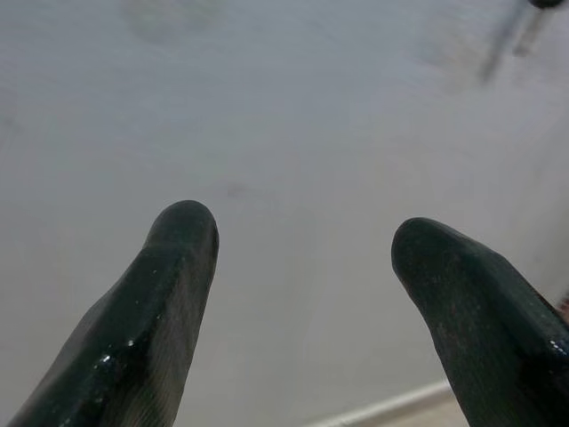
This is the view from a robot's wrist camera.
depth from camera for point (132, 36)
Around 28.4 cm

What's the extra depth of point (386, 108) beyond point (486, 379)?
Around 32.8 cm

Which has the larger depth value, point (487, 325) or point (284, 53)?
Point (284, 53)

From where this photo was taken, how far away is point (420, 220)?
Around 10.3 cm

